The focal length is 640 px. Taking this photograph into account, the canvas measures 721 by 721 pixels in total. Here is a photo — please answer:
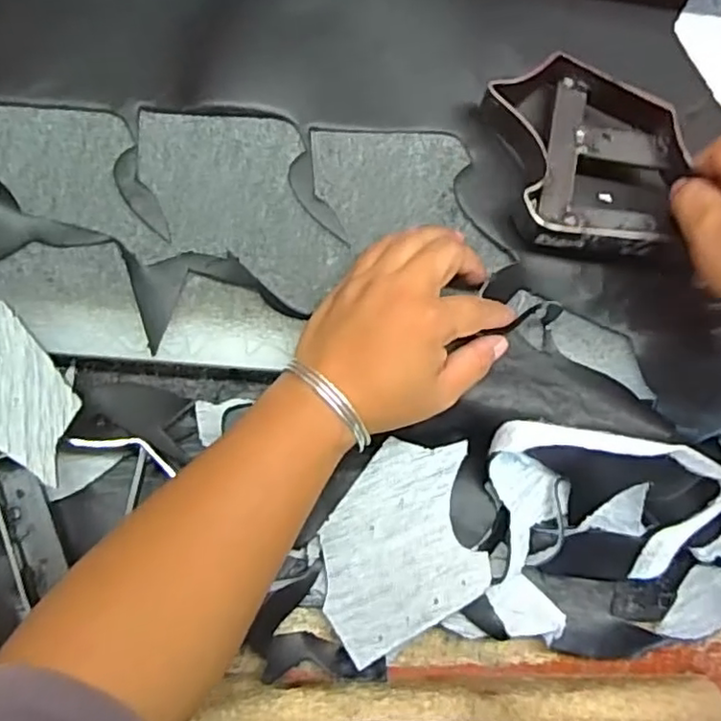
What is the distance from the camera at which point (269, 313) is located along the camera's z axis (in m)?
0.390

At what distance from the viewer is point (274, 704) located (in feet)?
1.186

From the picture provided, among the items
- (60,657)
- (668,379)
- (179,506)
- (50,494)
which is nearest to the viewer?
(60,657)

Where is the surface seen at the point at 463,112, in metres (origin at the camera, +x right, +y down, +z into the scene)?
(0.066, -0.159, 0.408)

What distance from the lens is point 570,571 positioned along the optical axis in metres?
0.401

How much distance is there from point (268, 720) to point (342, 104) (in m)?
0.368

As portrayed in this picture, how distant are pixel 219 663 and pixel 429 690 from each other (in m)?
0.137

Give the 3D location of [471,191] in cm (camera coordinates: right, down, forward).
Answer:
(7.2, -10.9, 41.2)

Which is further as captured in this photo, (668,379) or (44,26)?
(668,379)

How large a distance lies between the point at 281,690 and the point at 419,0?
1.411 ft

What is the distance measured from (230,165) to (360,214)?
8.5cm

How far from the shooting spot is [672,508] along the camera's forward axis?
0.408 metres

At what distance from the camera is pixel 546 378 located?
1.301 feet

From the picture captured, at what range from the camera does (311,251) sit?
39.7 centimetres

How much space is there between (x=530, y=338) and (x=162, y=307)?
0.230 meters

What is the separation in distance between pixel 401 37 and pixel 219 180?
0.147 metres

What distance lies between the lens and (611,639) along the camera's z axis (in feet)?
1.325

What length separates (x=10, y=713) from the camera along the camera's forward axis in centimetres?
25.3

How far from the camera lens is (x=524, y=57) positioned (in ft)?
1.347

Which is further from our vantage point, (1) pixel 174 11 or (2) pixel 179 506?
(1) pixel 174 11

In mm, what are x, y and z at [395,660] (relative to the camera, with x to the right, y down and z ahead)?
(22, 188, 399)

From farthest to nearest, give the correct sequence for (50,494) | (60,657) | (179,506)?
(50,494)
(179,506)
(60,657)

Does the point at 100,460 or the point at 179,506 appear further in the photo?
the point at 100,460
